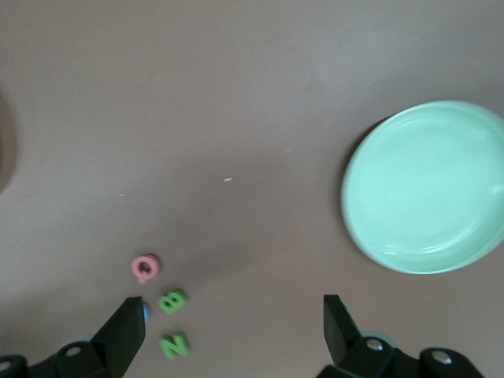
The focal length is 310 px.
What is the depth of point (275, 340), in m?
0.41
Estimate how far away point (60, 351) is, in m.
0.10
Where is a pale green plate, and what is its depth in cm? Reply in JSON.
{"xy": [428, 185], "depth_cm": 36.1}
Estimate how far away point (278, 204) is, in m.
0.38
